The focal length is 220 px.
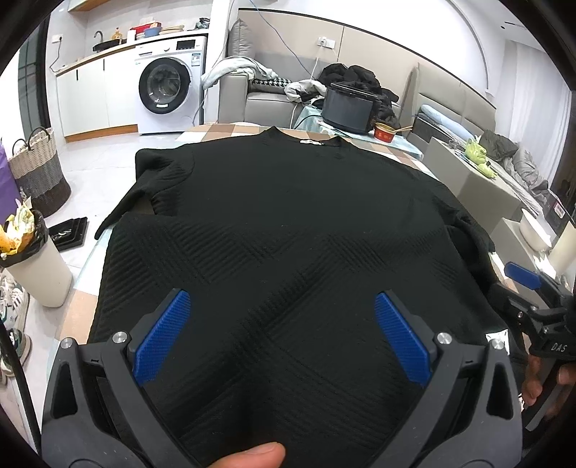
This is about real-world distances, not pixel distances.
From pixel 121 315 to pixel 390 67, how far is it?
2.91m

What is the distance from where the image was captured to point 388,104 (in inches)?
50.63

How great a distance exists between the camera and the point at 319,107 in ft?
4.19

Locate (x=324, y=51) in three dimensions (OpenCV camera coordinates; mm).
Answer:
(428, -1799, 1712)

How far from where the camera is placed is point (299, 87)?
1310 mm

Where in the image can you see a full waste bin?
(32, 266)

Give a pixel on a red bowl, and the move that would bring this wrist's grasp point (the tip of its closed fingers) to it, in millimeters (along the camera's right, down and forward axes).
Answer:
(385, 131), offset (491, -498, 784)

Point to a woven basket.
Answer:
(39, 169)

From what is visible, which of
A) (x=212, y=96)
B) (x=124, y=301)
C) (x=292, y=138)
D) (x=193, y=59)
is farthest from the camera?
(x=212, y=96)

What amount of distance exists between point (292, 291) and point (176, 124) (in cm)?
190.6

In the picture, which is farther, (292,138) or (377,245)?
(292,138)

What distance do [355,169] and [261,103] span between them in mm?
1226

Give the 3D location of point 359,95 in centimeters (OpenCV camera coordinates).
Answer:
(34.7, -60.4, 83.7)

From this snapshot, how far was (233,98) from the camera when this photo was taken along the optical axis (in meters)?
1.32

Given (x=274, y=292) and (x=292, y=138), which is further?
(x=292, y=138)

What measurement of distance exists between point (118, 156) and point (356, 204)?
1753 mm

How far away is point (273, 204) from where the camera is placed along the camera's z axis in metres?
0.29

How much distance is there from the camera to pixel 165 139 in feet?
5.11

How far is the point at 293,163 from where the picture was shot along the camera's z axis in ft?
1.27

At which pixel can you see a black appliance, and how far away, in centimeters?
[349, 108], 87.3 centimeters

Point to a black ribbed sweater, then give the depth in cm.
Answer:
[288, 216], 27.4 cm

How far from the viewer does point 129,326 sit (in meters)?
0.15
